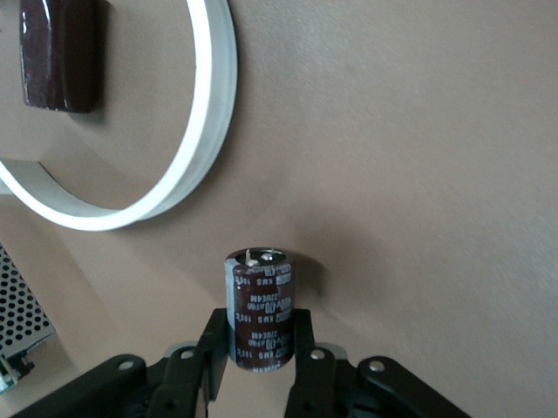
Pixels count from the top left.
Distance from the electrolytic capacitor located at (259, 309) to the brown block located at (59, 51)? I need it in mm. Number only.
156

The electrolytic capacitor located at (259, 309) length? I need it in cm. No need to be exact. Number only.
5

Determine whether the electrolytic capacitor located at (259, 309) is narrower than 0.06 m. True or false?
true

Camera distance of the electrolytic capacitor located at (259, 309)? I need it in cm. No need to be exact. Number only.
13

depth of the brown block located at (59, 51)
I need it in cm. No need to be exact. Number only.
16

